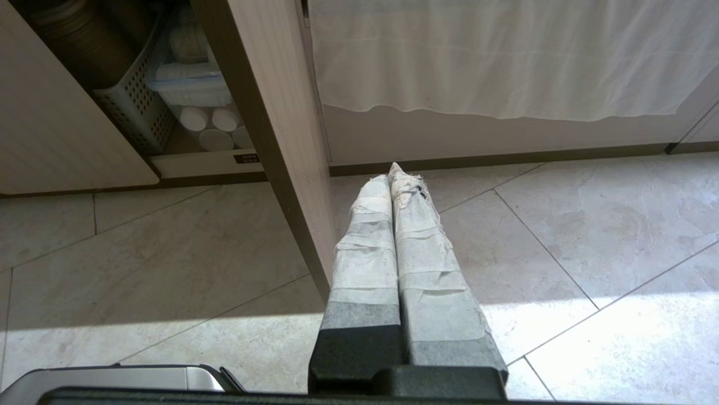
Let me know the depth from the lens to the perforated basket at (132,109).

0.797 meters

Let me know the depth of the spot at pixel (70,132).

0.735 meters

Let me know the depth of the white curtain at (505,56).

0.635 meters

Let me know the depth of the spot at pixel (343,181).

0.921 meters

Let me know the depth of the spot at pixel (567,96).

0.704 meters

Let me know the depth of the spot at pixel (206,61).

0.766 meters

